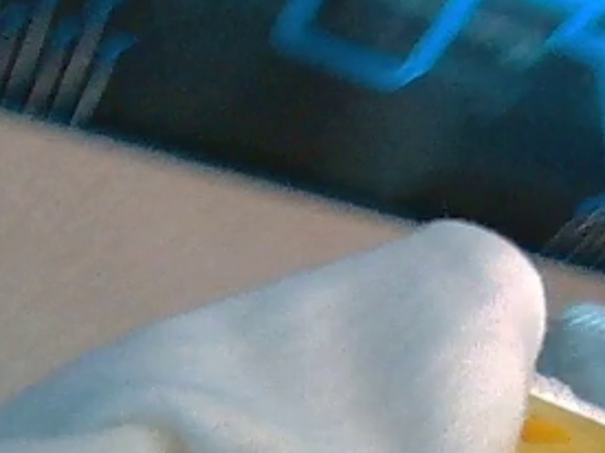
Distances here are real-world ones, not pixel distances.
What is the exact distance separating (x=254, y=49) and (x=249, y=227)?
15.6cm

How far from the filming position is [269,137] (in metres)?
0.779

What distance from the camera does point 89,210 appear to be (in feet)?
2.305

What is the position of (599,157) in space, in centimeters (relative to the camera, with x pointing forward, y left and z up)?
(81.5, -29.3, 6.7)

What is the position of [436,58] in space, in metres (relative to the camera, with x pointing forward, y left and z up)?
(0.712, -0.113, 0.143)

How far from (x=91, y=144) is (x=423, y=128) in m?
0.285

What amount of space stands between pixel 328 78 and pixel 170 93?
0.132 metres

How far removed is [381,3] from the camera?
668 mm

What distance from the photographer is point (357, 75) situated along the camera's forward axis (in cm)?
72.6

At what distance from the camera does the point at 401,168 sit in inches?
32.14

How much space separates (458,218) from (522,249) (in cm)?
9.7

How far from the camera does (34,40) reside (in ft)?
2.261

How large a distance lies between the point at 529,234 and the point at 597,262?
0.110m

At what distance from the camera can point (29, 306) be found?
63.4 cm

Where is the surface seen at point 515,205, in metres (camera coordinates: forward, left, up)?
(0.867, -0.219, 0.021)

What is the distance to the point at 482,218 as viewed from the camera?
88.1 cm

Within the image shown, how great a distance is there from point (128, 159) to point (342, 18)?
217 mm

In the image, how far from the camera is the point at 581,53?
2.337 ft
